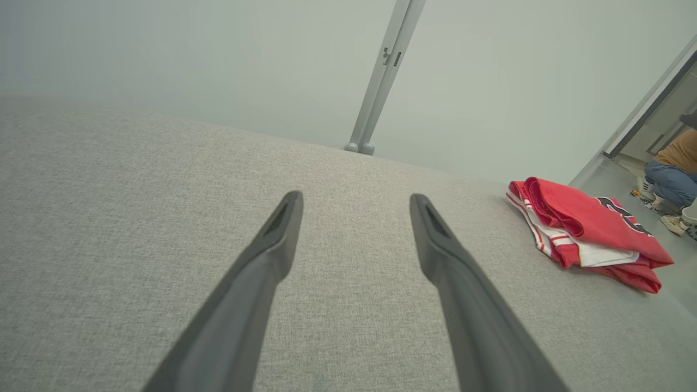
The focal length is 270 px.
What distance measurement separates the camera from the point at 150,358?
142 mm

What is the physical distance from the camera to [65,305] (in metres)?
0.147

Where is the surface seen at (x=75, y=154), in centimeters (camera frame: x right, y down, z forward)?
(-25.6, -3.0, 24.1)

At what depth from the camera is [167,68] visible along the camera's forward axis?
0.556 meters

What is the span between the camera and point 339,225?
0.873 ft

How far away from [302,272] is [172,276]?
0.295 feet

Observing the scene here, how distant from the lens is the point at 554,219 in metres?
0.356

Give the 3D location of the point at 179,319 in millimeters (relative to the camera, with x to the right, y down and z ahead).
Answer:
(-103, 83, 161)

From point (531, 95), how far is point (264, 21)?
76.3 cm

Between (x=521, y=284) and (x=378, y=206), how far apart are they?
0.570 ft

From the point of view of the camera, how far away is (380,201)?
32.3cm

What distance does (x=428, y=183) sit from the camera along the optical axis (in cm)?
41.3

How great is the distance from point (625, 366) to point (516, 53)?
2.379ft

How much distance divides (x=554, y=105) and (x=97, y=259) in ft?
3.576

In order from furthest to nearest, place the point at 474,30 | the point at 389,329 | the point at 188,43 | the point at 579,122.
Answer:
the point at 579,122 → the point at 474,30 → the point at 188,43 → the point at 389,329

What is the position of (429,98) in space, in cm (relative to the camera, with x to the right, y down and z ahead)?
(22.6, -23.9, 72.6)

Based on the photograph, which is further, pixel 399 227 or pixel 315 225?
pixel 399 227

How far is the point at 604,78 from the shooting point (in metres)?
0.798

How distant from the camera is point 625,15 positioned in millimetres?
688

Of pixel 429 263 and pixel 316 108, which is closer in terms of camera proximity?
pixel 429 263

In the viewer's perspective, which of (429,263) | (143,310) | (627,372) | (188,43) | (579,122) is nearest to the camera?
(429,263)

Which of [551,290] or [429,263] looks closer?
[429,263]

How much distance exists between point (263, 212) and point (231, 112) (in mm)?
477
